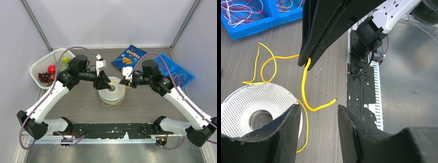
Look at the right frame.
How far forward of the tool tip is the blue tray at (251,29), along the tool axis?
Still 0.357 meters.
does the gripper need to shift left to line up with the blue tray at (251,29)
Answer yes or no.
Yes.
